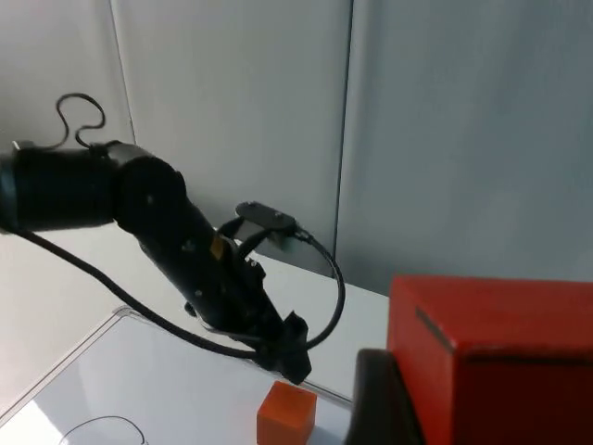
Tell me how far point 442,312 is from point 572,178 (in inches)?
26.04

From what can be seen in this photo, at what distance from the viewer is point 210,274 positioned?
17.89 inches

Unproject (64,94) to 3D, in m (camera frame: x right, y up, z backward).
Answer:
(-0.420, 0.263, -1.035)

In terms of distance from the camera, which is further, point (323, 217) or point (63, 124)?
point (63, 124)

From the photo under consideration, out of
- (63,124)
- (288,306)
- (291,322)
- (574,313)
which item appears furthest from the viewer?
(63,124)

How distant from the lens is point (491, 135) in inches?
27.12

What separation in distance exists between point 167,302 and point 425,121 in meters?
0.431

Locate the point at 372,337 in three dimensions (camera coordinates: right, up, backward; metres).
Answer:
(0.102, -0.133, -0.755)

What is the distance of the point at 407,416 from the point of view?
0.287 ft

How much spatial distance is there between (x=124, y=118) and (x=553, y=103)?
2.259 feet

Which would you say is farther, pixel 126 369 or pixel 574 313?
pixel 126 369

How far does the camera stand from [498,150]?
69.5 centimetres

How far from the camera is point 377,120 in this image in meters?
0.752

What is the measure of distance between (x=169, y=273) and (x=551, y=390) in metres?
0.398

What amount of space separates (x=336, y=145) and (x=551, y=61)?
29.4cm

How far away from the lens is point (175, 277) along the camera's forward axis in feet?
1.481

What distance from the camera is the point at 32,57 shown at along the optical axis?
1.020 metres

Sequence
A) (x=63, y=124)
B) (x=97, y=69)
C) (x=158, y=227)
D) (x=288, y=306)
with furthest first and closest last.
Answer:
(x=63, y=124) > (x=97, y=69) > (x=288, y=306) > (x=158, y=227)

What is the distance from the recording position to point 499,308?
0.095 m

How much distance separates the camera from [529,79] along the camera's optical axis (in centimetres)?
63.4

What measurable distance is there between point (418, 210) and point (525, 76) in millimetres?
231

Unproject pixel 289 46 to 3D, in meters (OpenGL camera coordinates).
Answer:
(-0.008, 0.257, -0.758)

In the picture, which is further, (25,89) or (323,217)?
(25,89)
